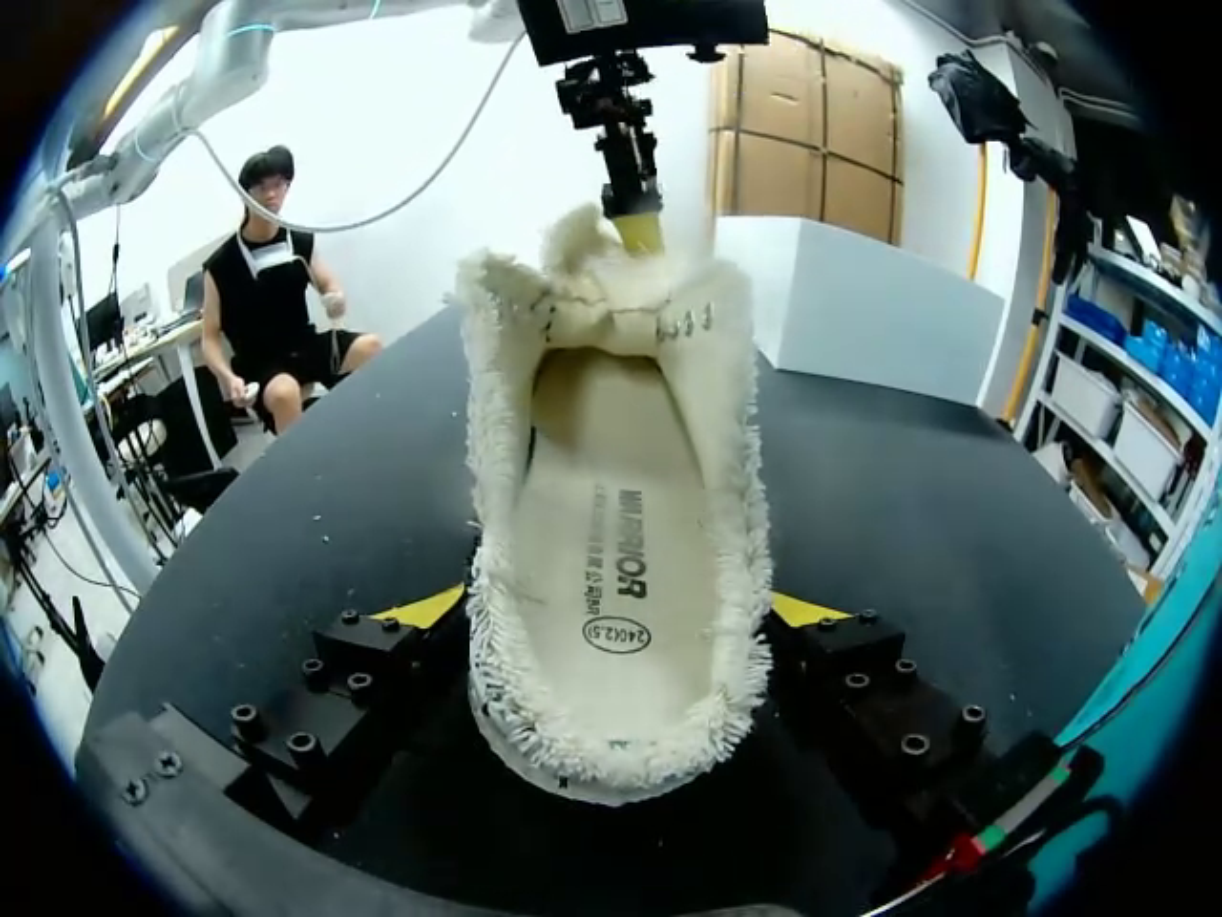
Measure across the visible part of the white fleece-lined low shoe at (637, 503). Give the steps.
Real size ≈ 7.1 cm
Opposite edges: (475, 509), (763, 500)
Size in the image = √((763 - 475)² + (509 - 500)²) = 288 px
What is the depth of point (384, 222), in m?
1.295
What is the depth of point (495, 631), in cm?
7.5
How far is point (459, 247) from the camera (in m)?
1.378
